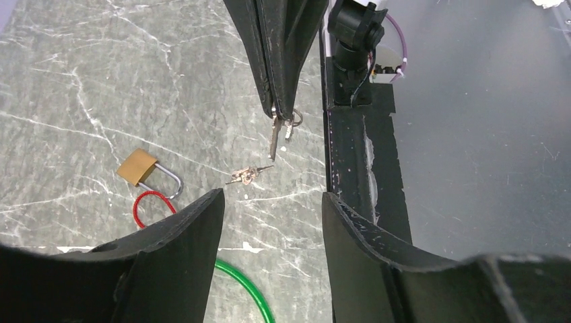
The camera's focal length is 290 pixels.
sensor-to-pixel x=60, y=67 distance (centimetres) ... 60.0
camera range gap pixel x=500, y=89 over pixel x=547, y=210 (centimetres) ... 9.1
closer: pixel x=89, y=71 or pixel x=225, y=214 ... pixel x=225, y=214
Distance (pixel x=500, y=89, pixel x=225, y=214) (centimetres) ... 56.5
